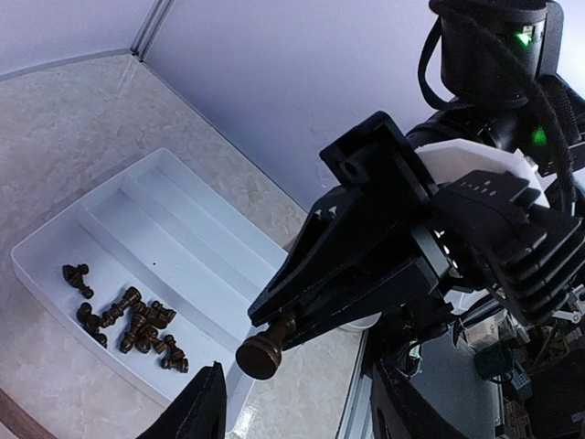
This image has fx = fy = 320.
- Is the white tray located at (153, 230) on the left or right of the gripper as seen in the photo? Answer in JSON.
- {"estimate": "left"}
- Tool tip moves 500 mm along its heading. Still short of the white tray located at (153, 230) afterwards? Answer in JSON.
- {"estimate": false}
